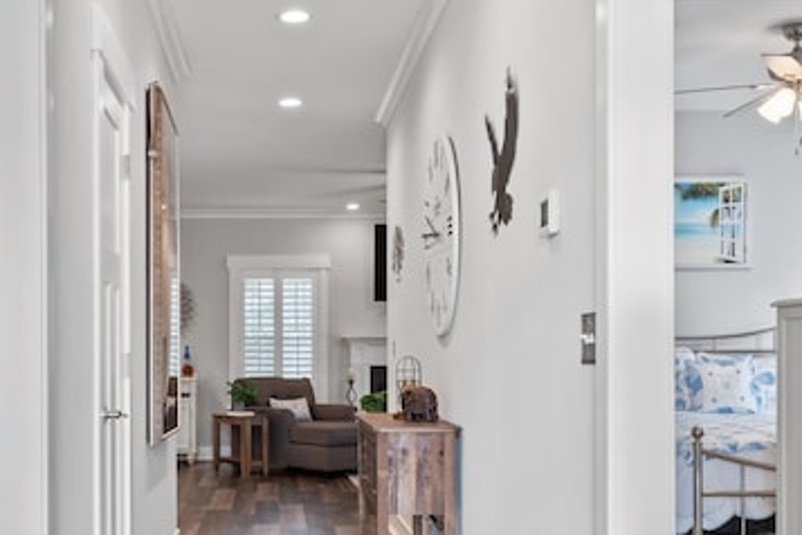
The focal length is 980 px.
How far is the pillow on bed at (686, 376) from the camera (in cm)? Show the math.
Edge pixels: (688, 348), (689, 411)
Real span ≈ 38.0 cm
Apparent span = sqrt((689 - 688)^2 + (411 - 348)^2) = 63 px
Distance = focal length * real span / apparent span = 980 * 38.0 / 63 = 591.1 cm
